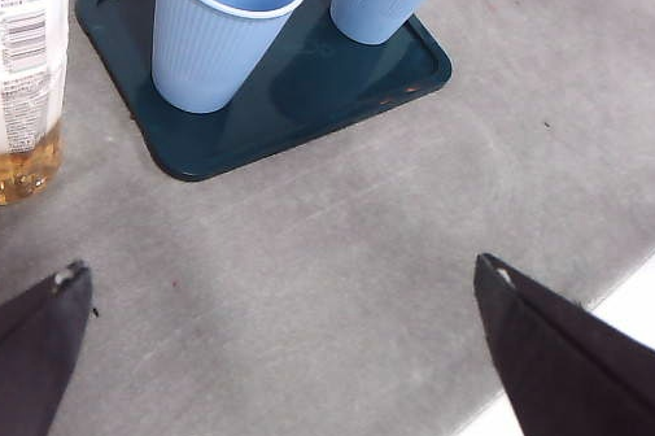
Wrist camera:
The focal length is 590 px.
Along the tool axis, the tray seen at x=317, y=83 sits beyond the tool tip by 32 cm.
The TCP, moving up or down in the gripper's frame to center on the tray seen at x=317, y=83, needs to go 5 cm down.
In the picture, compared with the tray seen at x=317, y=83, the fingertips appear lower.
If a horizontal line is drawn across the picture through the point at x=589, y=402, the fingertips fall above it.
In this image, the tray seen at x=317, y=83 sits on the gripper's right.
